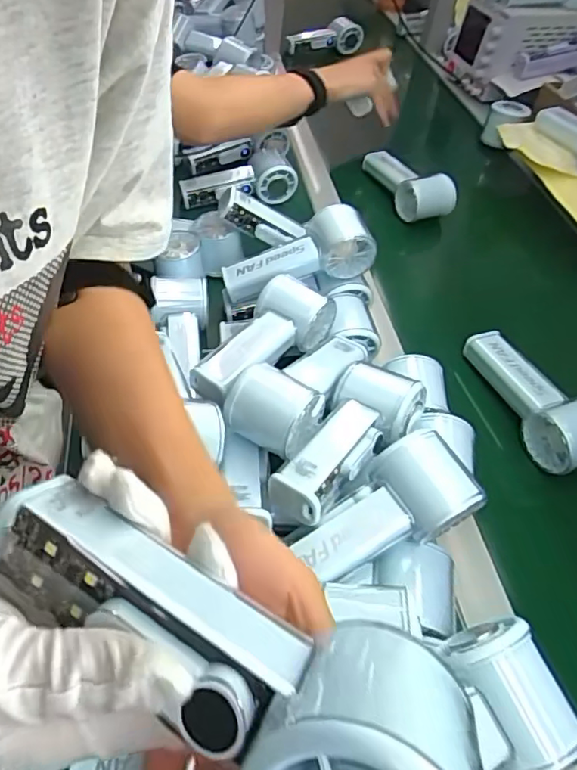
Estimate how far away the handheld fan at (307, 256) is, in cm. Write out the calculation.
Edge pixels: (230, 304), (363, 222)
True size ~ 16.2 cm
Size in the image = sqrt((363 - 230)**2 + (304 - 222)**2) = 156 px
Focal length ~ 560 px
Depth = focal length * true size / size in the image = 560 * 16.2 / 156 = 58.2 cm
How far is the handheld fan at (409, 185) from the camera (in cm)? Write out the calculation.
Edge pixels: (362, 165), (457, 202)
True size ~ 14.1 cm
Size in the image = sqrt((457 - 362)**2 + (202 - 165)**2) = 102 px
Depth = focal length * true size / size in the image = 560 * 14.1 / 102 = 77.4 cm
